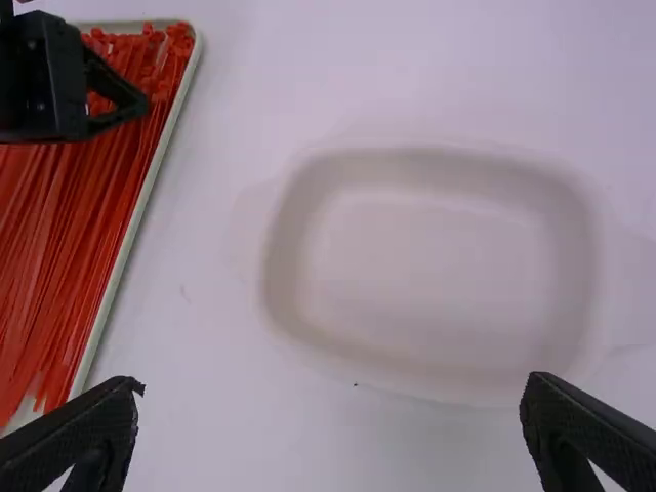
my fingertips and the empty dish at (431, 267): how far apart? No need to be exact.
18 centimetres

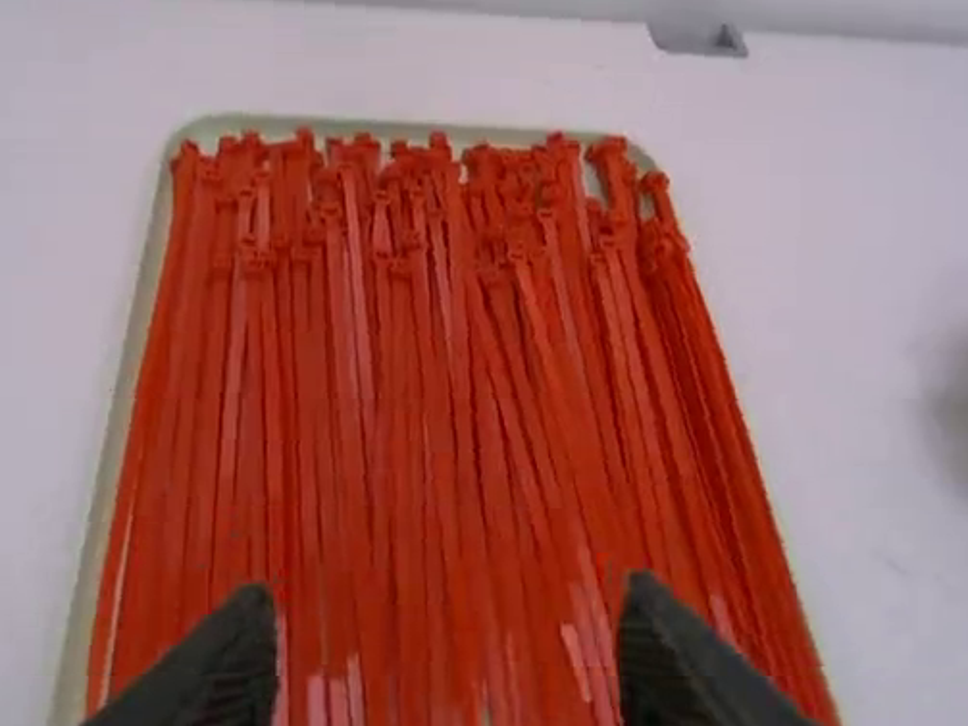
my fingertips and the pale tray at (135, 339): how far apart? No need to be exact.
26 centimetres

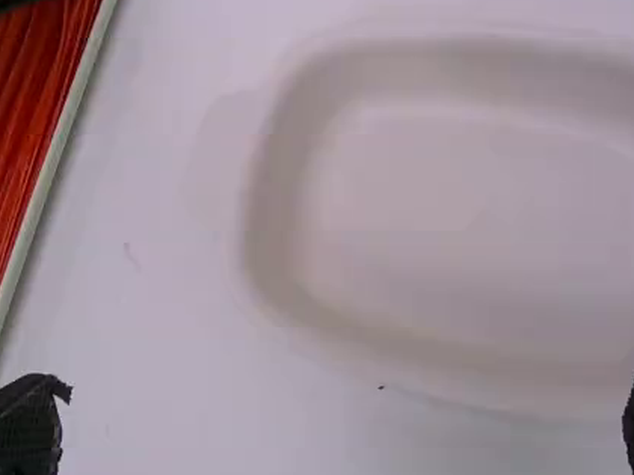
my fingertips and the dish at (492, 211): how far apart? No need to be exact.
18 centimetres

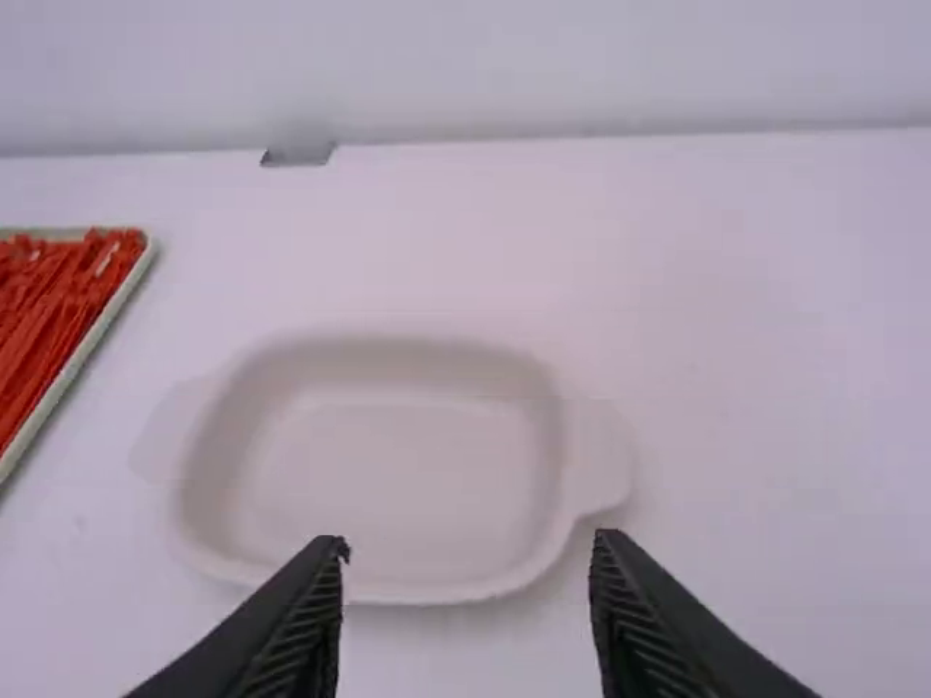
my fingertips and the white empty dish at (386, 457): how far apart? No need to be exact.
22 centimetres

